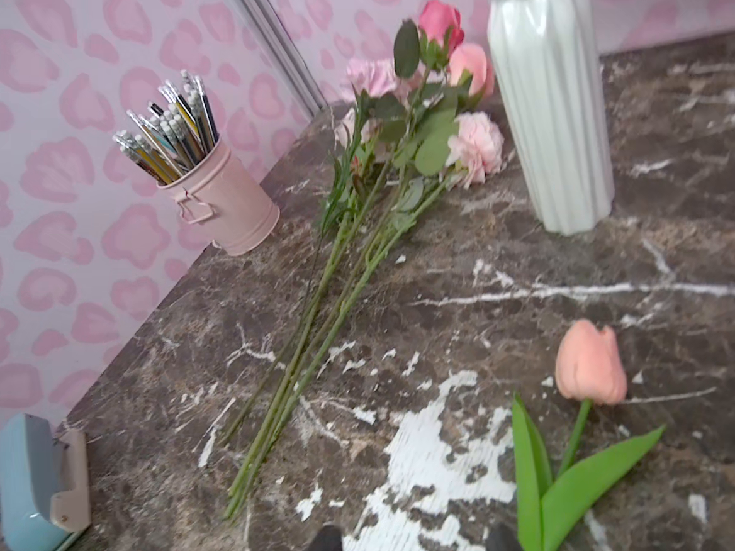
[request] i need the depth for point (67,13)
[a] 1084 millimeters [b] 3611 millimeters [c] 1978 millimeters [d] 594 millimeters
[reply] [d] 594 millimeters
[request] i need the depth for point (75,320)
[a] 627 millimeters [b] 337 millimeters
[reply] [a] 627 millimeters
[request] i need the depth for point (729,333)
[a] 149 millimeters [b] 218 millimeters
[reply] [b] 218 millimeters
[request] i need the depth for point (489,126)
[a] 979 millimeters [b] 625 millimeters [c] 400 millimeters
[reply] [c] 400 millimeters
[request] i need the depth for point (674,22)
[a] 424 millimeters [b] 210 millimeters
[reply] [a] 424 millimeters
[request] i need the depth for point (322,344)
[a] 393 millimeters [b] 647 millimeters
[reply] [a] 393 millimeters
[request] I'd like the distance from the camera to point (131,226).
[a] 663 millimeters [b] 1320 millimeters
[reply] [a] 663 millimeters
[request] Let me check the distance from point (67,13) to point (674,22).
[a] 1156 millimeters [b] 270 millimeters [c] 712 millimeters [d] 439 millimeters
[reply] [c] 712 millimeters
